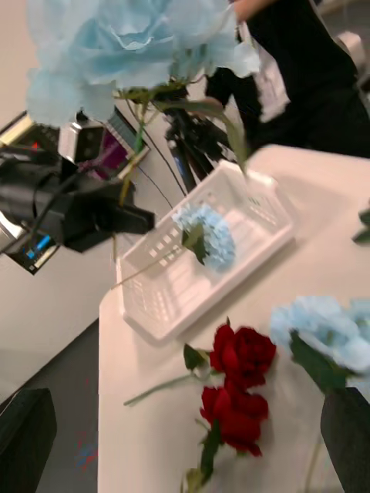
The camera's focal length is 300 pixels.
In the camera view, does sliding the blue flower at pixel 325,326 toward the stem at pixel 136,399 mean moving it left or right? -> left
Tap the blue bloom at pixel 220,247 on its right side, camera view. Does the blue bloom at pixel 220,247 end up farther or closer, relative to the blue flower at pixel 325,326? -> farther
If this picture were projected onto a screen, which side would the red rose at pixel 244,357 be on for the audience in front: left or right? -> right
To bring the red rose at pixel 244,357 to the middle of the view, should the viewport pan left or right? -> right
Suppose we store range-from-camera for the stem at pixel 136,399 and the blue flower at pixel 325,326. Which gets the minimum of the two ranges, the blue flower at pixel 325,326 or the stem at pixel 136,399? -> the blue flower
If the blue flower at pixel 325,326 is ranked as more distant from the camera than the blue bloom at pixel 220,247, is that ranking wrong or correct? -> wrong
